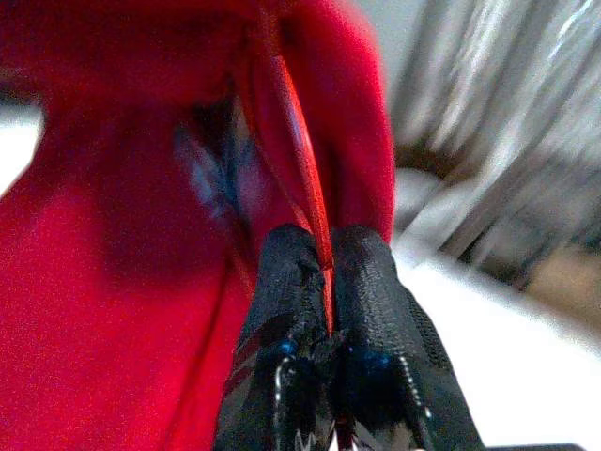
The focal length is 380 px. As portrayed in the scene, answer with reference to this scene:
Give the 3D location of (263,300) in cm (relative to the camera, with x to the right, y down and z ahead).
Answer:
(-0.7, 1.4, 6.8)

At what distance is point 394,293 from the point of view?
67 millimetres

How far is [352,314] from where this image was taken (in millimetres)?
64

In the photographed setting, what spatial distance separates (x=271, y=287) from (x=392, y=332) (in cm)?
2.3

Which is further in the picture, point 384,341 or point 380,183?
point 380,183

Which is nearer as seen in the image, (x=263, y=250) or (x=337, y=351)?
(x=337, y=351)

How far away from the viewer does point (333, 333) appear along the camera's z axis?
0.210ft

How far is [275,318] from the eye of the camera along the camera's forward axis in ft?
0.207

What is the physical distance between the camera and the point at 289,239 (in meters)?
0.082

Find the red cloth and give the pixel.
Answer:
(102, 309)

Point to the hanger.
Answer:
[299, 141]

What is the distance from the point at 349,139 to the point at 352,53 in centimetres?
2.2

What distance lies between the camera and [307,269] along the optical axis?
0.073 metres

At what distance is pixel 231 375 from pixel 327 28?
6.9 centimetres

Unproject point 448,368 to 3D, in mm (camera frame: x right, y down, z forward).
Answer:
(23, 23, 60)

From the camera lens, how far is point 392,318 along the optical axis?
0.202 ft

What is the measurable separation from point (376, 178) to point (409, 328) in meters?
0.048

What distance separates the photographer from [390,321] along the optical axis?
61 millimetres
